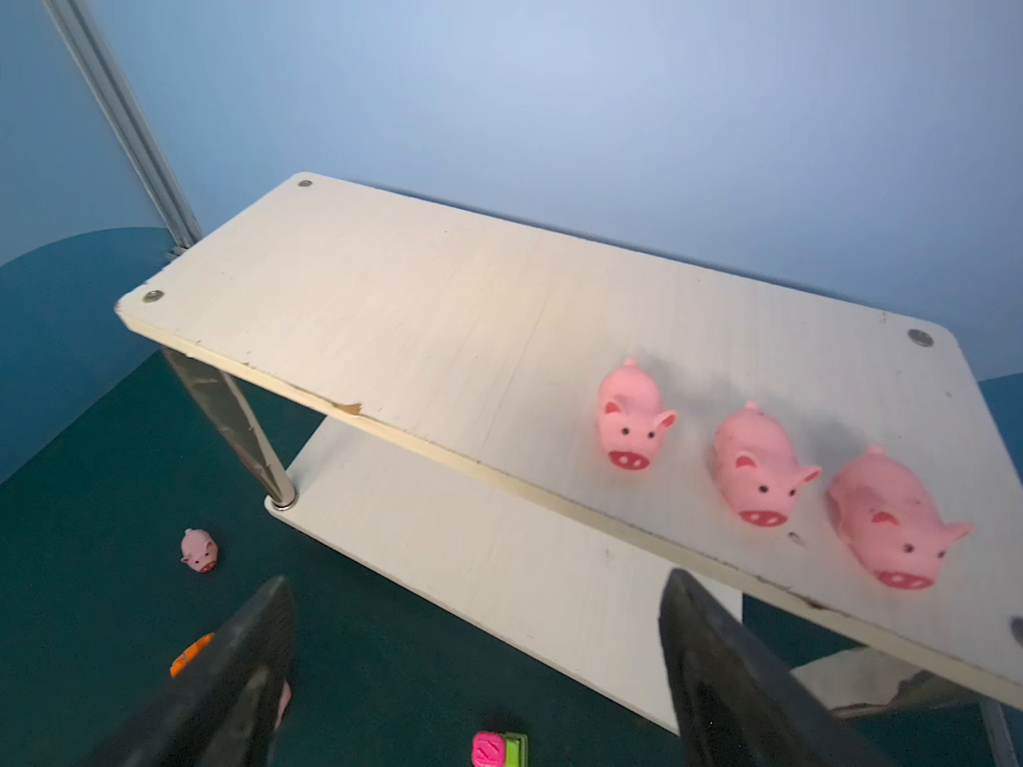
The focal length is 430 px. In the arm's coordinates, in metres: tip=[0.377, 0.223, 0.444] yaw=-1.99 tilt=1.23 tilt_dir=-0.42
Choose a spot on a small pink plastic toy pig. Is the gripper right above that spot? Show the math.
Small pink plastic toy pig: at (890, 525)
Going straight down, the gripper lands at: (465, 743)
Offset right in the image ≈ 0.163 m
Offset up in the image ≈ 0.038 m
Image right, in the arm's axes = (cos(yaw), sin(yaw)) = (cos(-1.99), sin(-1.99)) = (-0.407, -0.913)
Image up, in the arm's axes = (-sin(yaw), cos(yaw)) = (0.913, -0.407)
Move = offset right × image right + offset up × image up = 0.163 × (-0.407, -0.913) + 0.038 × (0.913, -0.407) = (-0.032, -0.164) m
Goal = tip + move = (0.377, 0.223) + (-0.032, -0.164) = (0.345, 0.059) m
Distance to move = √((-0.032)² + (-0.164)²) = 0.167 m
Lined up (within 0.02 m)? 0.167 ≥ 0.02, so no
